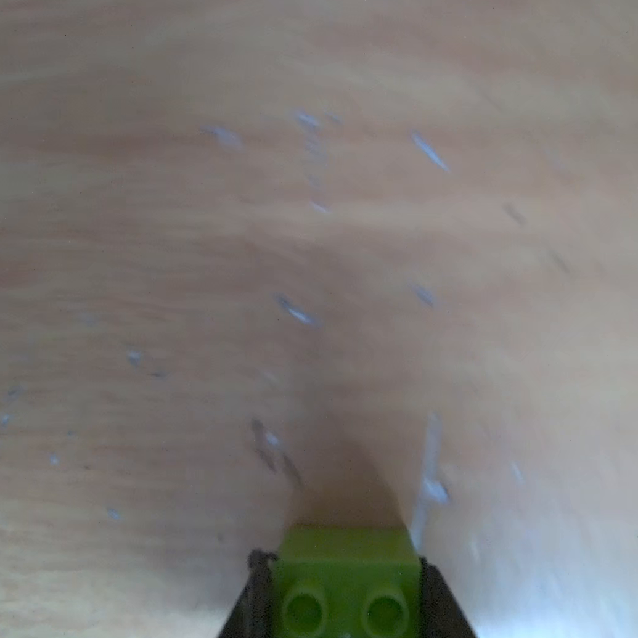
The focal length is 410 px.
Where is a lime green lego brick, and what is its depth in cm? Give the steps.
Location: (346, 573)
Endpoints: (274, 621), (419, 621)
Span in pixels = 419 − 274 = 145 px
Real span ≈ 2.8 cm
Distance from the camera = focal length × real span / span in pixels = 410 × 2.8 / 145 = 7.9 cm
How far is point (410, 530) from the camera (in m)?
0.103
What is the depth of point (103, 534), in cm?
10.9
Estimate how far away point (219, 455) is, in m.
0.106
